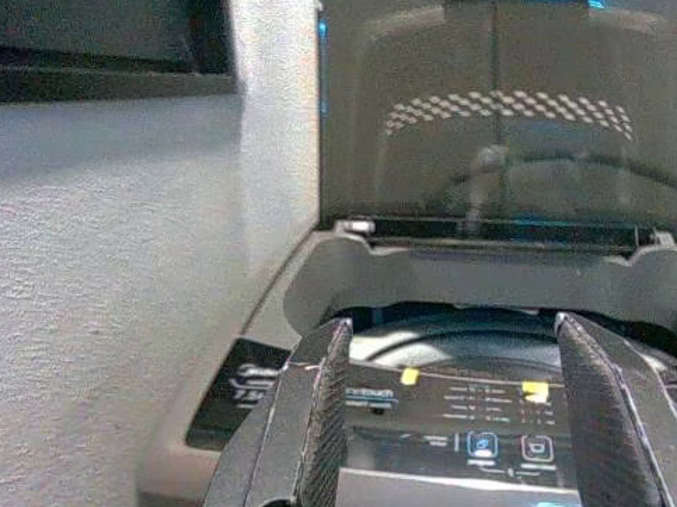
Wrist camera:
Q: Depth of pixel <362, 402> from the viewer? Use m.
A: 0.347 meters
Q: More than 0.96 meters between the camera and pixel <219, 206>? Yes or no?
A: No
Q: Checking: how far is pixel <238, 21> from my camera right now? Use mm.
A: 729 millimeters
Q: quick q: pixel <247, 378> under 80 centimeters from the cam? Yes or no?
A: Yes
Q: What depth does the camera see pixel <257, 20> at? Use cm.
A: 73.7 centimeters
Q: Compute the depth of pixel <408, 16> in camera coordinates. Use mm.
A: 575 millimeters
